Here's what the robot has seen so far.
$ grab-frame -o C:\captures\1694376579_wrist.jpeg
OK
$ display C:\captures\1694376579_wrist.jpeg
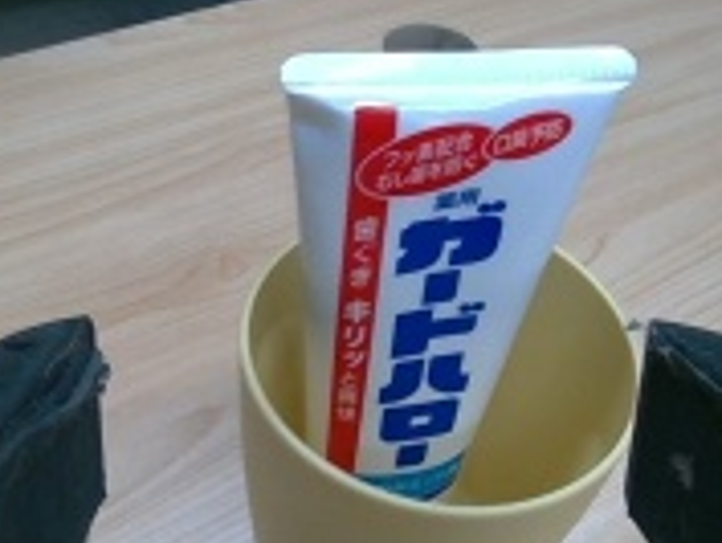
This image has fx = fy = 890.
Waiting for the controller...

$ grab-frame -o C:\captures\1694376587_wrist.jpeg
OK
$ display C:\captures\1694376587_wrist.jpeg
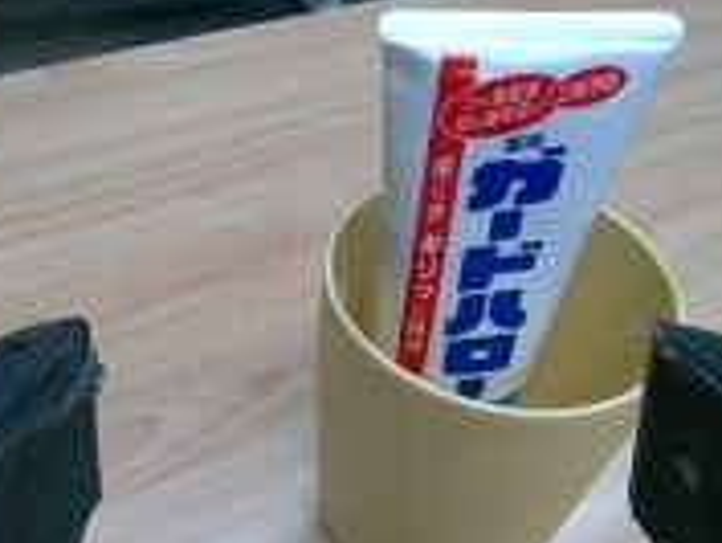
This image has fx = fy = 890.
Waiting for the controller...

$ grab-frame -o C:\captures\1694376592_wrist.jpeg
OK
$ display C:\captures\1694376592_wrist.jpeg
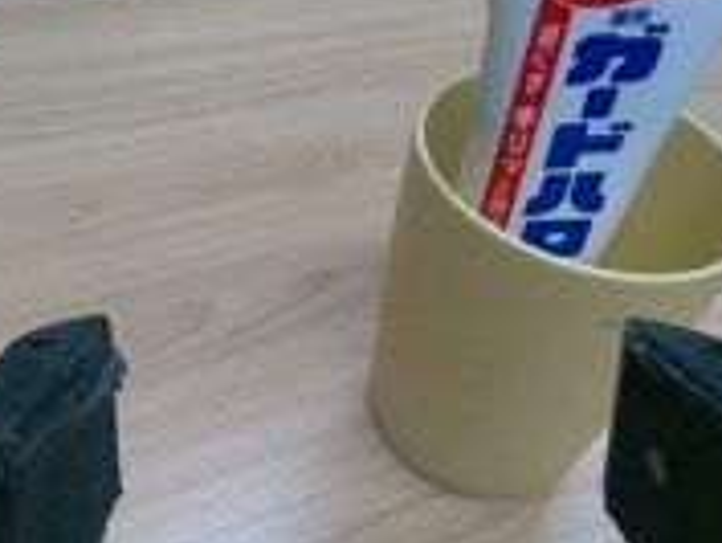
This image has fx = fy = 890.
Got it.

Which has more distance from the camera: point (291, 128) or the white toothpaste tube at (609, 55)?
point (291, 128)
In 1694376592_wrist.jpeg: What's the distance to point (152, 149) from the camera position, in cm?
35.8 cm
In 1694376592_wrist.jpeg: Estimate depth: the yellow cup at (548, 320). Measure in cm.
20.6 cm
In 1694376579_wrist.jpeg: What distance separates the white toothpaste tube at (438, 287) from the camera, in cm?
17.7 cm
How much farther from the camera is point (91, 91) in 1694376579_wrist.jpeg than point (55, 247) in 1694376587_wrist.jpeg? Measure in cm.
5.8 cm
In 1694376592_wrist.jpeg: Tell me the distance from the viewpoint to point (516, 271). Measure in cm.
20.0 cm
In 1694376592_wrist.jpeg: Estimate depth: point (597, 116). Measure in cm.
21.5 cm
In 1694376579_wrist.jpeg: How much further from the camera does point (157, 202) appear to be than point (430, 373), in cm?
16.8 cm
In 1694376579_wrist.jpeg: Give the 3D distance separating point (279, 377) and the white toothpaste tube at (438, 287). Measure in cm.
5.3 cm
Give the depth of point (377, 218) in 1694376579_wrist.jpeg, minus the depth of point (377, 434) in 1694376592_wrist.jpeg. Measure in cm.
-11.3 cm
